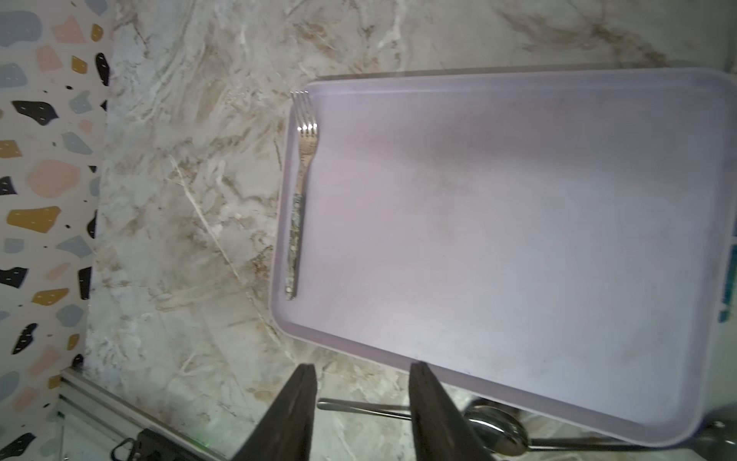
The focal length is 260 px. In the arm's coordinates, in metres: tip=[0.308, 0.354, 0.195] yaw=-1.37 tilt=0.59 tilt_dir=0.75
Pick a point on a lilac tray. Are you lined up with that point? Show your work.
Lilac tray: pixel (520, 215)
Spot straight below the gripper: (422, 289)
Offset right in the picture ≈ 0.088 m
Offset up in the picture ≈ 0.069 m
Picture right, in the arm's axes = (cos(yaw), sin(yaw)) = (cos(-1.37), sin(-1.37)) = (0.199, -0.980)
Picture up, in the arm's axes = (-sin(yaw), cos(yaw)) = (0.980, 0.199)
Move = offset right × picture right + offset up × picture up = 0.088 × (0.199, -0.980) + 0.069 × (0.980, 0.199) = (0.085, -0.073) m
New position = tip + move = (0.308, 0.354) + (0.085, -0.073) = (0.393, 0.281) m
Distance to move = √(0.085² + (-0.073)²) = 0.112 m
Lined up (within 0.02 m)? 0.112 ≥ 0.02, so no
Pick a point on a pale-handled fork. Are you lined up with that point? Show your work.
Pale-handled fork: pixel (305, 120)
Spot straight below the gripper: (422, 289)
Offset right in the picture ≈ -0.132 m
Offset up in the picture ≈ 0.174 m
Picture right, in the arm's axes = (cos(yaw), sin(yaw)) = (cos(-1.37), sin(-1.37)) = (0.199, -0.980)
Picture up, in the arm's axes = (-sin(yaw), cos(yaw)) = (0.980, 0.199)
Move = offset right × picture right + offset up × picture up = -0.132 × (0.199, -0.980) + 0.174 × (0.980, 0.199) = (0.144, 0.164) m
New position = tip + move = (0.308, 0.354) + (0.144, 0.164) = (0.452, 0.518) m
Distance to move = √(0.144² + 0.164²) = 0.218 m
Lined up (within 0.02 m)? 0.218 ≥ 0.02, so no
